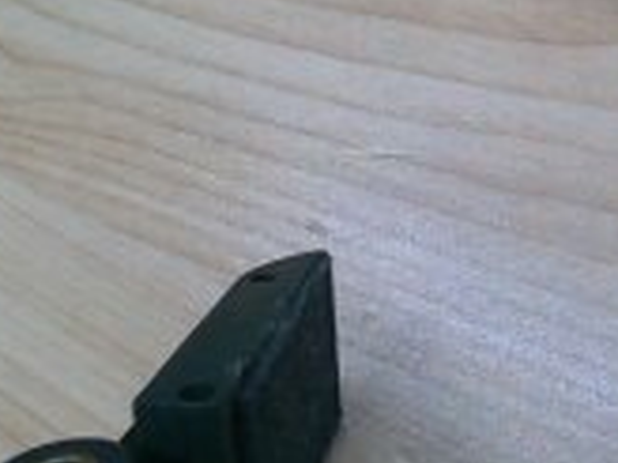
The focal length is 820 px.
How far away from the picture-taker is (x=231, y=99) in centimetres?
14.8

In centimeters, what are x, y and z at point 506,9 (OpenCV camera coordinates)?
(3.6, -4.0, 14.7)

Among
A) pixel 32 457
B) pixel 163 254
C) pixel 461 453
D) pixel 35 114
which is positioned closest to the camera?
pixel 32 457

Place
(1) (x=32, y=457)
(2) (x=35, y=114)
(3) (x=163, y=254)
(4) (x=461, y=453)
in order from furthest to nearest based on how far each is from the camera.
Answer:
(2) (x=35, y=114) → (3) (x=163, y=254) → (4) (x=461, y=453) → (1) (x=32, y=457)

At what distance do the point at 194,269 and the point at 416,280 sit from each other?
0.034 meters

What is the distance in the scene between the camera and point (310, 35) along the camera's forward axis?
0.500 feet

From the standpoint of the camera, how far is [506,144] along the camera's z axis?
0.132m

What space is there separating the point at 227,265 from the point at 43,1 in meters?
0.071

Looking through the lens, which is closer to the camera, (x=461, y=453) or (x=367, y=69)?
(x=461, y=453)

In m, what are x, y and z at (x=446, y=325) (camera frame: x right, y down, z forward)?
(0.020, 0.014, 0.117)

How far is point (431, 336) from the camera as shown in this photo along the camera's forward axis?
0.117m

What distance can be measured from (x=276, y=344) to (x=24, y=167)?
85 millimetres

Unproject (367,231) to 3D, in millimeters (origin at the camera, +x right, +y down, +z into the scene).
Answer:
(9, 0, 129)

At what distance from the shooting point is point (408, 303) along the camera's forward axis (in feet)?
0.396

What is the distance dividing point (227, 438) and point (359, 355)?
0.053 m

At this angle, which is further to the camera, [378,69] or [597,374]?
[378,69]

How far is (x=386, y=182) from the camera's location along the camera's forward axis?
5.22 inches

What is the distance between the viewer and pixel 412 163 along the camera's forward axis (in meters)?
0.134

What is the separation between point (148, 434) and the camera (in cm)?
6.8

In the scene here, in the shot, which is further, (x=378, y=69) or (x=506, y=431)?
(x=378, y=69)

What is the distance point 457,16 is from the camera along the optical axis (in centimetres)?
14.8

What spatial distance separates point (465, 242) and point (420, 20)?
0.155ft
